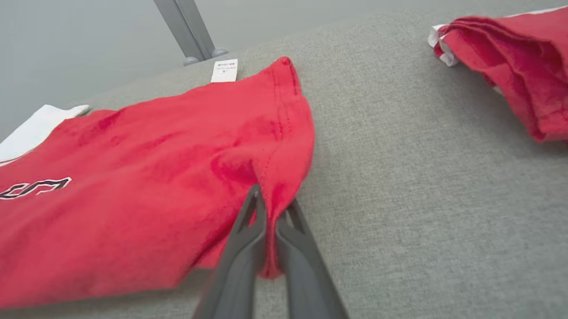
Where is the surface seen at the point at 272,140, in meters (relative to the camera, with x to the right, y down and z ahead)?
(-0.008, -0.013, 0.192)

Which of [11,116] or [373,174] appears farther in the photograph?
[11,116]

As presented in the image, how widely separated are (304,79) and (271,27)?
0.409m

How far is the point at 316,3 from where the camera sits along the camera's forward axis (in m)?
0.580

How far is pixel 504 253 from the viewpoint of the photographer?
0.467ft

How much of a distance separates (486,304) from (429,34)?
23.3 centimetres

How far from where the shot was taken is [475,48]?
190mm

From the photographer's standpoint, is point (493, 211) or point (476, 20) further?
point (476, 20)

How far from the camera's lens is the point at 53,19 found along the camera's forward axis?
1.733 feet

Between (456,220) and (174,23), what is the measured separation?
625mm

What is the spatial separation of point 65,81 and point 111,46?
174 mm

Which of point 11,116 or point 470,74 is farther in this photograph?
point 11,116

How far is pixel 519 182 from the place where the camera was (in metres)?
0.162

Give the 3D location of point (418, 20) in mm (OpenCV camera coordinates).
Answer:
(136, -142, 291)

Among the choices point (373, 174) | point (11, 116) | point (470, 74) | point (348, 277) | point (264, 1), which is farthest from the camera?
point (11, 116)

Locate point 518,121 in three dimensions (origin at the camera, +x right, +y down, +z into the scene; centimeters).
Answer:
(15.2, -2.5, 18.6)

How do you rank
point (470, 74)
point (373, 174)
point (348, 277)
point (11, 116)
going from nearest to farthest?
point (348, 277)
point (373, 174)
point (470, 74)
point (11, 116)

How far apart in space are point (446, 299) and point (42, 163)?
14.02 inches

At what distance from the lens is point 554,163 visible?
0.165m

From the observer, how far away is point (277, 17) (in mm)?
593

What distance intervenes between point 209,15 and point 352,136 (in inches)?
20.09

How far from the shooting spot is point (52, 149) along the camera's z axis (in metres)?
0.268

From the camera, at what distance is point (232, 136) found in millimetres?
200
